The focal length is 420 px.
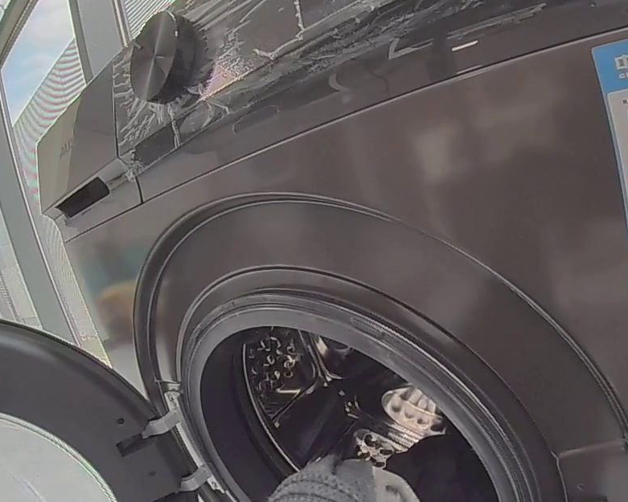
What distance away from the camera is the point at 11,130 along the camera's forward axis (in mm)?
2178

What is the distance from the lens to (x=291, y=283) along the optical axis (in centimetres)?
26.7

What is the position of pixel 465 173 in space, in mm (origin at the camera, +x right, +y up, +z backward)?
(66, 34, -174)

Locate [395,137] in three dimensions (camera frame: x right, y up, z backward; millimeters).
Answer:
(37, 53, -186)

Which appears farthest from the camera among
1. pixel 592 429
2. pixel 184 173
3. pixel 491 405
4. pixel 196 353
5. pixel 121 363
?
pixel 121 363

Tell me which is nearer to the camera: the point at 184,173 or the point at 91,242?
the point at 184,173

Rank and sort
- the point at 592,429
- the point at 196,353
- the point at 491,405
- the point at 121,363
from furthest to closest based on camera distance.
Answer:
1. the point at 121,363
2. the point at 196,353
3. the point at 491,405
4. the point at 592,429

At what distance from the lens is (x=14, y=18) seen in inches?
70.10

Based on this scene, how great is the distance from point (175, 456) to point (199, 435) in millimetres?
44

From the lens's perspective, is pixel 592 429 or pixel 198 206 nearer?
pixel 592 429

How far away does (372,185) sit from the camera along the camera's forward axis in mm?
201

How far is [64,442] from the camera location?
35.9 cm

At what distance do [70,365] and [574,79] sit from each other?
1.465 ft

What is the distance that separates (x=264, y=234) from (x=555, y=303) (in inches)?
6.80

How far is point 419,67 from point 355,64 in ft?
0.100

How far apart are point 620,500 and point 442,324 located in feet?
0.486

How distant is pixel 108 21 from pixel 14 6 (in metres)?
1.140

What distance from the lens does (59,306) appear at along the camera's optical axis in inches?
91.59

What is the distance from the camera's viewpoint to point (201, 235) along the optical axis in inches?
11.80

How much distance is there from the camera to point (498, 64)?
0.492 feet

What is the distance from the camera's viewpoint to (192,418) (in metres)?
0.400

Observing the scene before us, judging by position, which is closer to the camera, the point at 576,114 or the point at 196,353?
the point at 576,114

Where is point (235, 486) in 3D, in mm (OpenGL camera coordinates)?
(-86, -247, -402)
